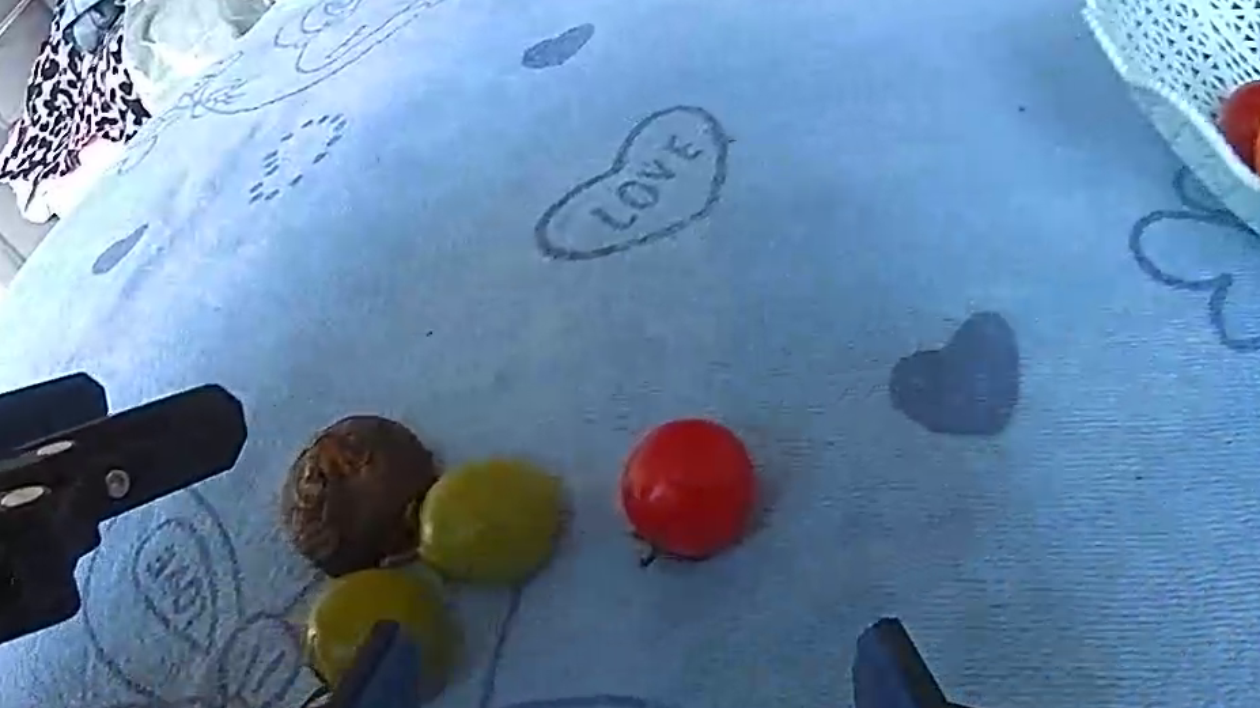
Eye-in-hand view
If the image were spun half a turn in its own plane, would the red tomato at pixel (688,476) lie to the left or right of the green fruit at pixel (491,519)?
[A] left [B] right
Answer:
[A] left
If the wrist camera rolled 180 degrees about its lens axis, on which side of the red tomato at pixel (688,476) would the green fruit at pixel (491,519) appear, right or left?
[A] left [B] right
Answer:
[B] right
